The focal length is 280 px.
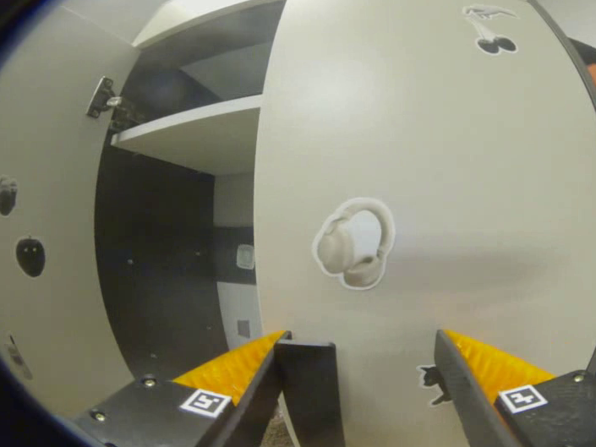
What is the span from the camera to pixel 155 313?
0.332 m

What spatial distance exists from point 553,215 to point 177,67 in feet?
1.559

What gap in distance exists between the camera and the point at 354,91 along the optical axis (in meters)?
0.142

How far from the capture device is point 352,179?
0.141 m

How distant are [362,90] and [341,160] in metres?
0.052

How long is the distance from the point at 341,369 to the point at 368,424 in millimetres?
61

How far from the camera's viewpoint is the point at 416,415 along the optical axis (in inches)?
4.93

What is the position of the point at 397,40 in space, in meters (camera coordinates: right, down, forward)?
(0.058, -0.142, 0.135)

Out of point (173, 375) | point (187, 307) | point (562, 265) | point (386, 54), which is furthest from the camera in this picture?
point (187, 307)

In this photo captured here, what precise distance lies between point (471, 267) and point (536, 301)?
0.177ft

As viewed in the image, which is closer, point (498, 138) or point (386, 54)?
point (498, 138)

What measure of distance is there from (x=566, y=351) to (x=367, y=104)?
0.764 ft

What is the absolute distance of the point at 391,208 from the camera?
0.442ft

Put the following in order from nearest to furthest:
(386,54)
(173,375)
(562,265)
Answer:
(562,265) < (386,54) < (173,375)

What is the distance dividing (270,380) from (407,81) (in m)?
0.201

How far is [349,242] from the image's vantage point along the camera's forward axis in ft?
0.461

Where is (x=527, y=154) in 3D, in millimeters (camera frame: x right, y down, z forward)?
(131, -48, 111)

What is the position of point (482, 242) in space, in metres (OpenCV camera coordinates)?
(0.097, 0.012, 0.119)

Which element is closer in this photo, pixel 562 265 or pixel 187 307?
pixel 562 265

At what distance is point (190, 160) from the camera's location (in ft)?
1.227

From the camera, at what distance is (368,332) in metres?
0.137

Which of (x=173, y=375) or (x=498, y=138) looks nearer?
(x=498, y=138)

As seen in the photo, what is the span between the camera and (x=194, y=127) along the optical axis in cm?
24.2
